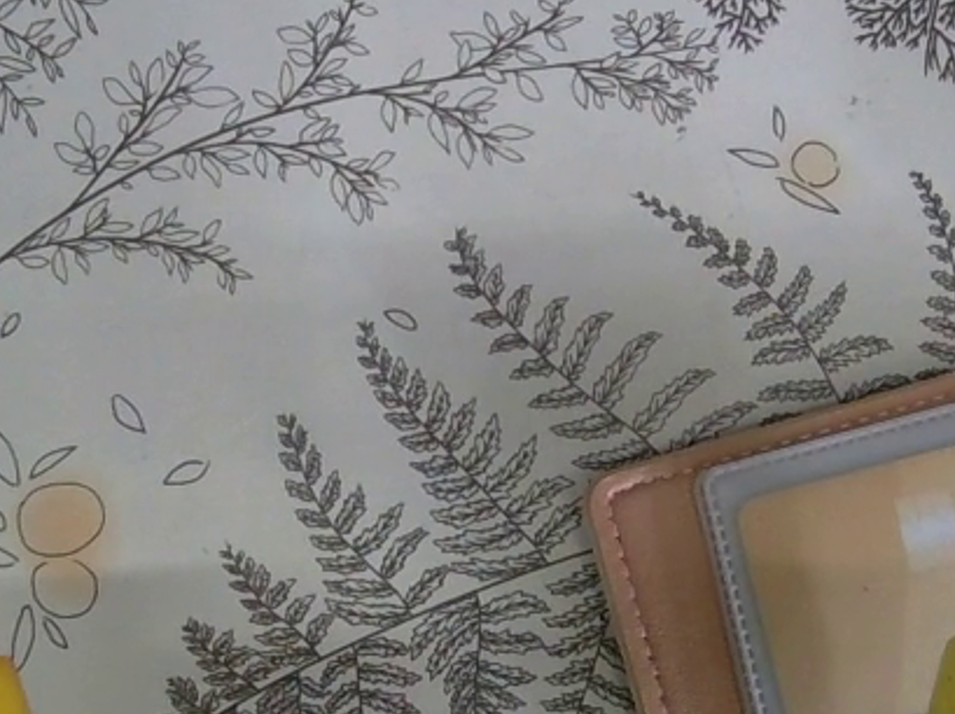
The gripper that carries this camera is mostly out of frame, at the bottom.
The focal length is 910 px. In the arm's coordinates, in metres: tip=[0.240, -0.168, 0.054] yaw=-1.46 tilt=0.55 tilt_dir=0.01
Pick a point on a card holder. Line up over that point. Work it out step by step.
Card holder: pixel (652, 661)
Spot straight below the gripper: (459, 617)
Error right in the image ≈ 0.028 m
Error up in the image ≈ -0.007 m
Image right, in the arm's axes = (cos(yaw), sin(yaw)) = (cos(-1.46), sin(-1.46)) = (0.111, -0.994)
Image up, in the arm's axes = (-sin(yaw), cos(yaw)) = (0.994, 0.111)
Move = error right × image right + error up × image up = 0.028 × (0.111, -0.994) + (-0.007) × (0.994, 0.111) = (-0.004, -0.029) m
Goal = tip + move = (0.240, -0.168) + (-0.004, -0.029) = (0.236, -0.197) m
Length of the move = √((-0.004)² + (-0.029)²) = 0.029 m
Lined up already (within 0.02 m)? 0.029 ≥ 0.02, so no
